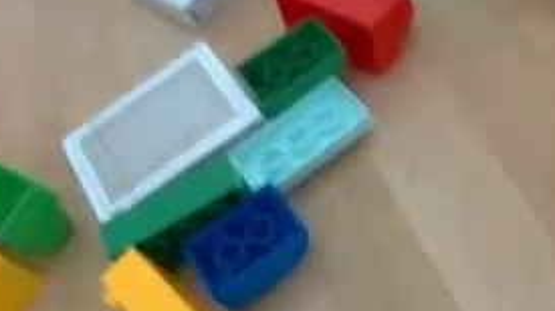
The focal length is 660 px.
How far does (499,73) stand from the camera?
29.9 centimetres

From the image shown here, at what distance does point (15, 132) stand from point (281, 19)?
0.549 ft

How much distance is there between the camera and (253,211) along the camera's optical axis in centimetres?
28.3

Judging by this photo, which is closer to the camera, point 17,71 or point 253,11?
point 253,11

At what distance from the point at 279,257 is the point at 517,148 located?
0.113m

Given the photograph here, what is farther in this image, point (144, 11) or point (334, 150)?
point (144, 11)

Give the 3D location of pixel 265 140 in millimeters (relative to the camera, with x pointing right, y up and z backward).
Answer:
(-4, 7, -314)

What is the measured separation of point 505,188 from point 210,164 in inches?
5.24

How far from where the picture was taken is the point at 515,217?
25.8 cm

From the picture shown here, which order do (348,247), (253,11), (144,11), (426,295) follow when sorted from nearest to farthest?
(426,295) → (348,247) → (253,11) → (144,11)

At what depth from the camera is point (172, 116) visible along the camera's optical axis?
0.334m

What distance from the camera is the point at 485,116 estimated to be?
29.0cm

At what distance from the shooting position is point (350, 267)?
10.77 inches

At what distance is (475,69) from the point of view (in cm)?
30.6

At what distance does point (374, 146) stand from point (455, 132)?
0.038 metres

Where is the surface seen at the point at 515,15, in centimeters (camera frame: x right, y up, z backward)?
(11.6, 6.8, -31.4)

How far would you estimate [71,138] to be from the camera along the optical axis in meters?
0.352

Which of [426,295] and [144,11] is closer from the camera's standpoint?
[426,295]

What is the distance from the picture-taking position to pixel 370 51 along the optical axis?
31.2 cm

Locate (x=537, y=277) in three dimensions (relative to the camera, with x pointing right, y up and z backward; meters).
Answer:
(0.102, -0.047, -0.241)

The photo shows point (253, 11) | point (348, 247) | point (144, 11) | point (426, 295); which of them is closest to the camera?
point (426, 295)

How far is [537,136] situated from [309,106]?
0.106m

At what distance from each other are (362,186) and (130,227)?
10.4 cm
